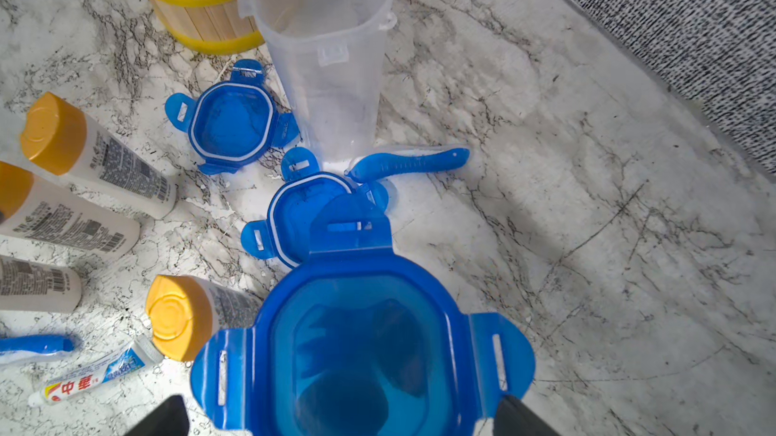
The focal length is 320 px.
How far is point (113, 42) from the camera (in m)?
0.348
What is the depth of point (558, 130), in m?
0.292
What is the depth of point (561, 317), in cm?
25.7
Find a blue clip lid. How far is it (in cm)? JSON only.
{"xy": [277, 236], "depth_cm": 27.5}
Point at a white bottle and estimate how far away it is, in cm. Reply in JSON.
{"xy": [69, 145], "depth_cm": 19.1}
